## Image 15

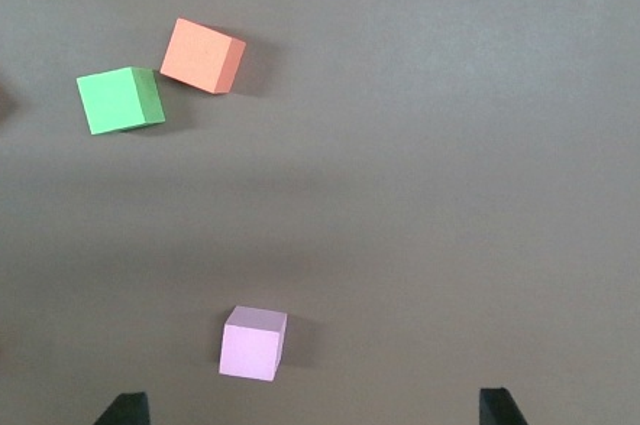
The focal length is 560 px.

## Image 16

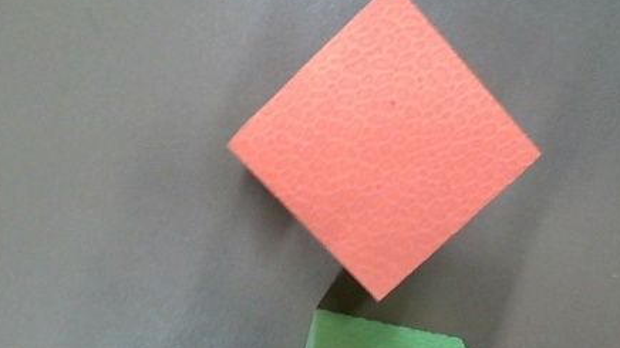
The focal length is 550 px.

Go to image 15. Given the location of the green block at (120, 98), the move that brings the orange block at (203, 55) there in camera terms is 8.8 cm left, 4.2 cm down and 0.9 cm forward.
